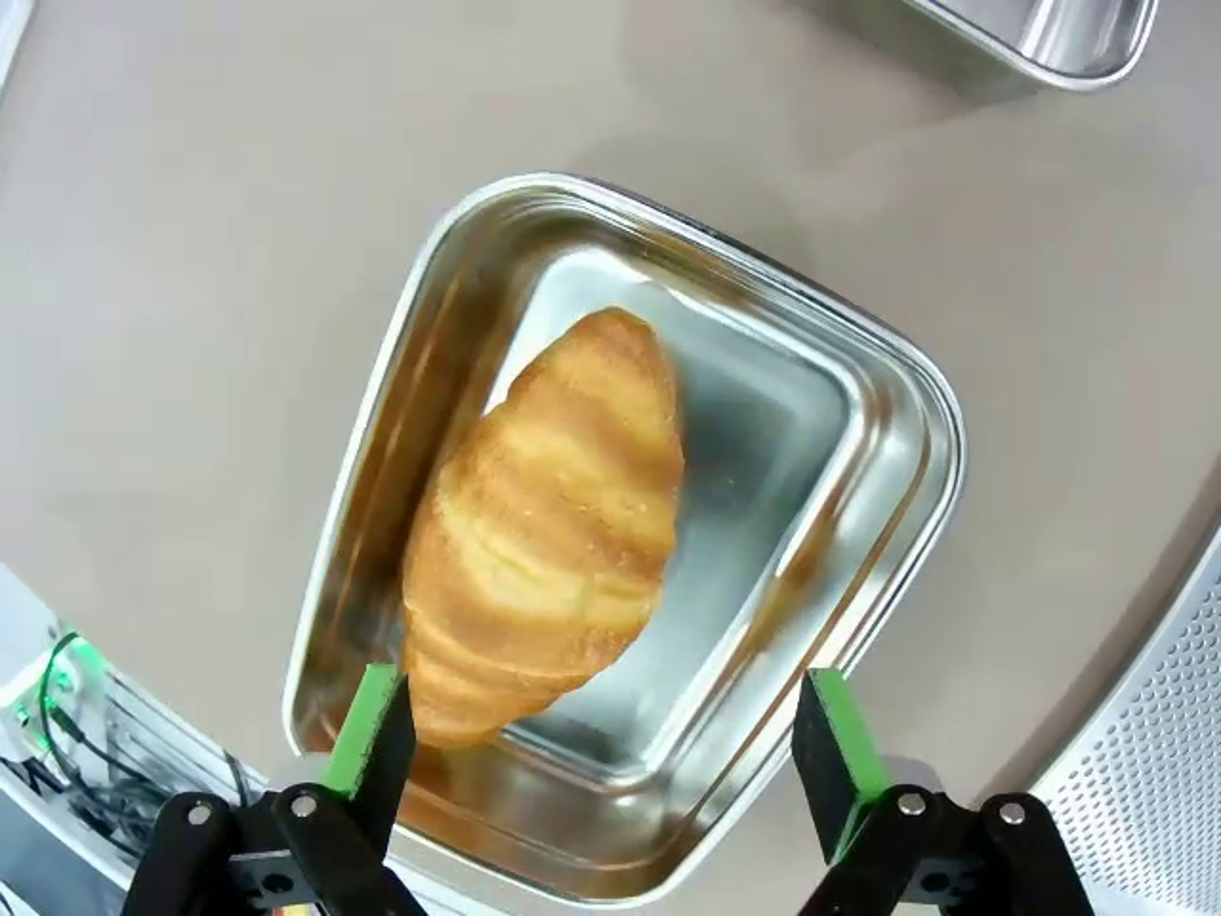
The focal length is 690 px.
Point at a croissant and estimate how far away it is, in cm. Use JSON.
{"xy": [544, 525], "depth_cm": 16.4}
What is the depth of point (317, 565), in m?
0.160
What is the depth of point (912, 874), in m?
0.074
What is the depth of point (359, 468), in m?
0.155
